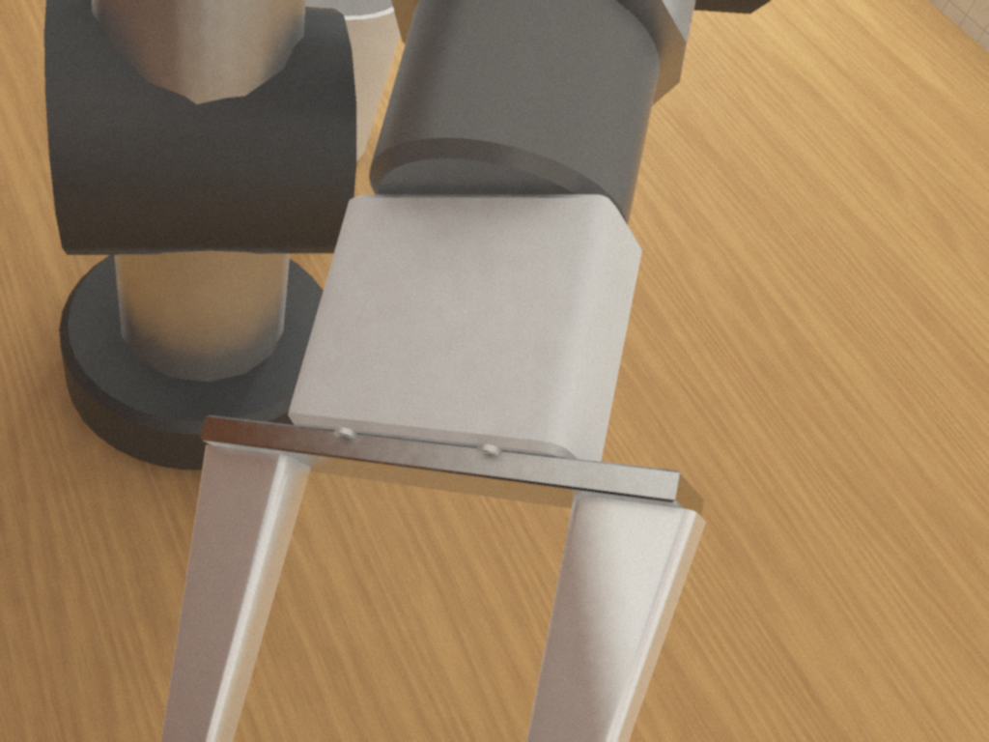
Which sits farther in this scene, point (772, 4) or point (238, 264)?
point (772, 4)

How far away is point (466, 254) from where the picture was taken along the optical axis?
0.221 m

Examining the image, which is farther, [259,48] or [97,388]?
[97,388]

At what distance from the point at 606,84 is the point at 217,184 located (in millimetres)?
183

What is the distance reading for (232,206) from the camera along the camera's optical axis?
36.8 cm

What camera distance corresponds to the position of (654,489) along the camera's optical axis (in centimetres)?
19.0

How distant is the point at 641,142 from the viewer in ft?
0.773

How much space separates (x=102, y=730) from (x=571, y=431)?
0.274 metres

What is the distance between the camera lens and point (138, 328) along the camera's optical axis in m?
0.438

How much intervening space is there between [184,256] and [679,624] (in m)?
0.263

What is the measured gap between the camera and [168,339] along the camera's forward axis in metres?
0.434

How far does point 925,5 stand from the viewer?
0.910 meters

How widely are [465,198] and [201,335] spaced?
23.6 centimetres

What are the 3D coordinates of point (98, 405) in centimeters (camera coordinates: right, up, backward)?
(-16.7, -1.4, -44.3)

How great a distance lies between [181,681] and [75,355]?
10.39 inches

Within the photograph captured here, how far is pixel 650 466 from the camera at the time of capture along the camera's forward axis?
1.713 feet

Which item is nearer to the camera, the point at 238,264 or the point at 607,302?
the point at 607,302

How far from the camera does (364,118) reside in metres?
0.590

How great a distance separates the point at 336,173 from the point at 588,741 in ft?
0.791

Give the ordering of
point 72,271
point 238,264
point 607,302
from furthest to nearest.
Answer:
1. point 72,271
2. point 238,264
3. point 607,302

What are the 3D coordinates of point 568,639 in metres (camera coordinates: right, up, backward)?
(0.014, -0.049, -0.192)

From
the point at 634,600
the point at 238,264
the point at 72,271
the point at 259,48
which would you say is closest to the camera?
the point at 634,600

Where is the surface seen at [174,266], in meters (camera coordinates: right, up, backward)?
(-0.122, 0.040, -0.402)
